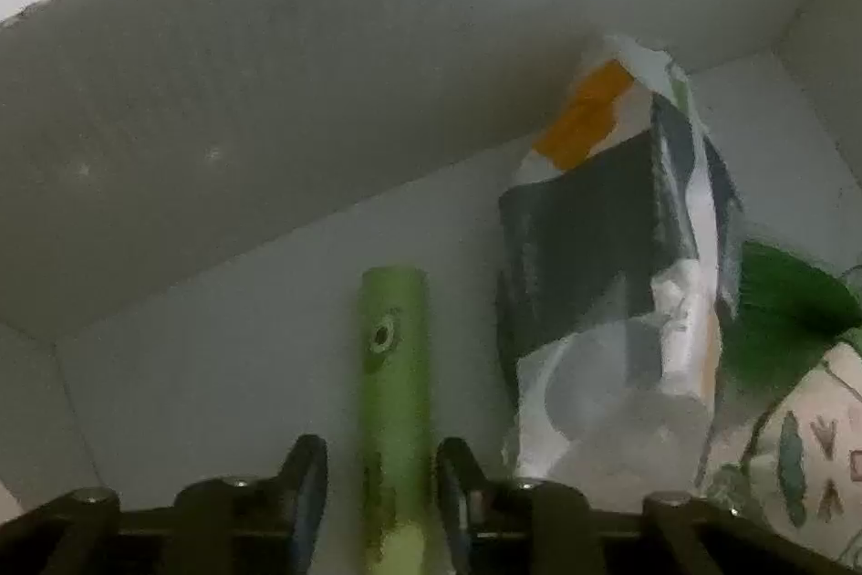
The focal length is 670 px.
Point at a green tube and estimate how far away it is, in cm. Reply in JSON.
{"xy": [392, 422], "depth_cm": 15.1}
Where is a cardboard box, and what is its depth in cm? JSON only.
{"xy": [182, 111], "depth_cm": 11.7}
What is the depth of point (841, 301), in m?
0.165
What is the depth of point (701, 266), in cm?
11.9
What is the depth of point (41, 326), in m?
0.156
